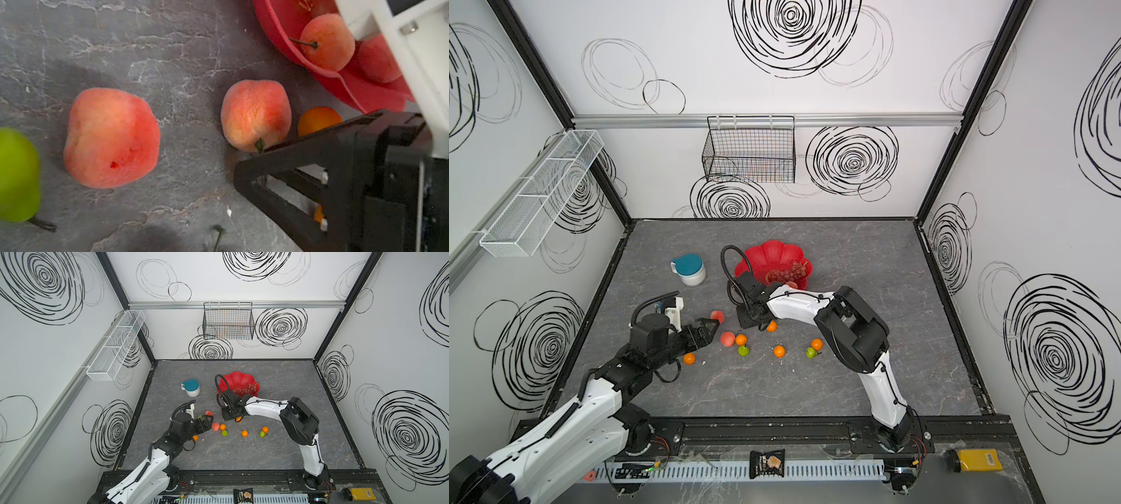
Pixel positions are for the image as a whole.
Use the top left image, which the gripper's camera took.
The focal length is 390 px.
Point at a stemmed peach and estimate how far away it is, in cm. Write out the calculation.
Pixel: (327, 40)
Edge pixels: (308, 22), (348, 62)
Apparent span = sqrt((348 - 308)^2 + (62 - 22)^2) = 57 px
Actual span: about 4.0 cm
Distance = focal length * actual span / apparent span = 390 * 4.0 / 57 = 27.4 cm
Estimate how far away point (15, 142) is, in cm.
14.4
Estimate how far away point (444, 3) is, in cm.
15.7
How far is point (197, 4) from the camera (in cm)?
25.5
